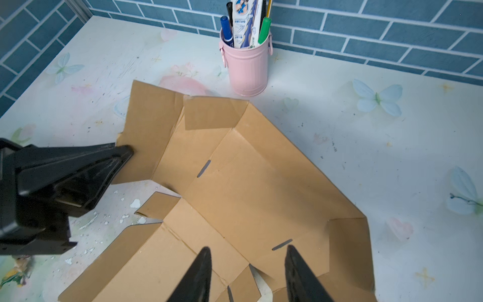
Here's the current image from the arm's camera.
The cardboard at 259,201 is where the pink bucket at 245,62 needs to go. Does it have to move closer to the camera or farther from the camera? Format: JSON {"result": "closer"}
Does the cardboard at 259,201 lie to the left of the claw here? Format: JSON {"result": false}
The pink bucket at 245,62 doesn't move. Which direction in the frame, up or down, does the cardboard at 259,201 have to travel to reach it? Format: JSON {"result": "up"}
